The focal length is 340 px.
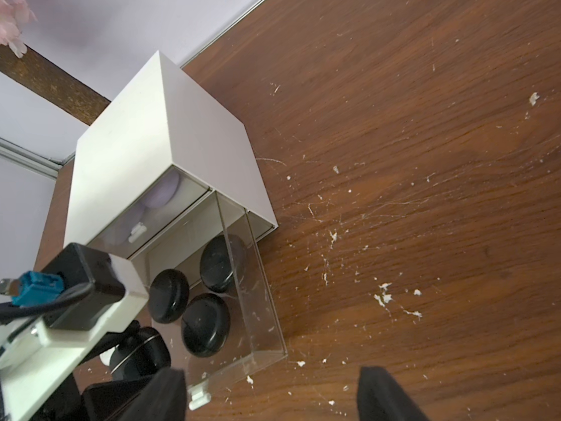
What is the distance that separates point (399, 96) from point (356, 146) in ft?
0.202

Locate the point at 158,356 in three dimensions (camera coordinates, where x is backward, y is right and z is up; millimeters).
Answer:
(-274, -101, -111)

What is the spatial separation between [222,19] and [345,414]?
1.936 feet

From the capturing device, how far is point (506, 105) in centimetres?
28.2

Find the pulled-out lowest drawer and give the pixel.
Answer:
[265,311]

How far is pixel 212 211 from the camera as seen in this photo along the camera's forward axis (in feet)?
1.036

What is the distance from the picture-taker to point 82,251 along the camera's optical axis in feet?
0.596

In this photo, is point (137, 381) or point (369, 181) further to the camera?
point (369, 181)

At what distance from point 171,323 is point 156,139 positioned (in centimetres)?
16.4

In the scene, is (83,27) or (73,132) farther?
(73,132)

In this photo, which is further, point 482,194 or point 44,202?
point 44,202

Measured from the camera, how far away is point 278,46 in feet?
1.595

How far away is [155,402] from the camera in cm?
7.7

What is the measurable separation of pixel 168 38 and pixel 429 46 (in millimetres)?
471

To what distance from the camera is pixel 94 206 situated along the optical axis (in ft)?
1.000

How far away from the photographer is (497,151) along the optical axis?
27.4 cm

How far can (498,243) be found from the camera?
252 millimetres

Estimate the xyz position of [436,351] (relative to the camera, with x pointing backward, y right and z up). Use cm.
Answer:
(-25.0, 10.8, -9.2)
